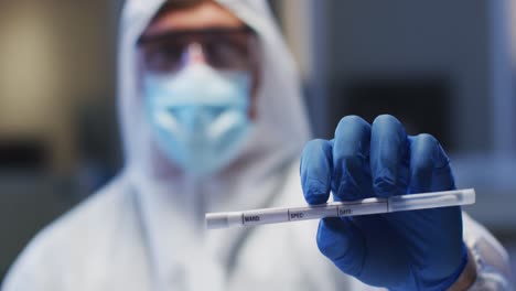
How much distance separates the camera from the surface at column 137, row 17?
[A] 1.29 m [B] 0.69 m
A

How much distance separates the camera from the surface at column 182, row 72?
[A] 2.50 m [B] 1.28 m
B

How much distance separates the camera from the safety goggles?
[A] 1.29 m [B] 2.22 m [C] 0.75 m
A

How much distance separates the camera from the blue surgical mask?
[A] 0.82 m [B] 1.28 m
B

How much distance separates the camera from the surface at column 367, row 176?
[A] 1.72 m [B] 1.00 m [C] 2.94 m
B

How much distance separates the camera from the surface at column 448, row 249?
[A] 0.40 m [B] 1.62 m [C] 0.64 m [D] 1.02 m
D

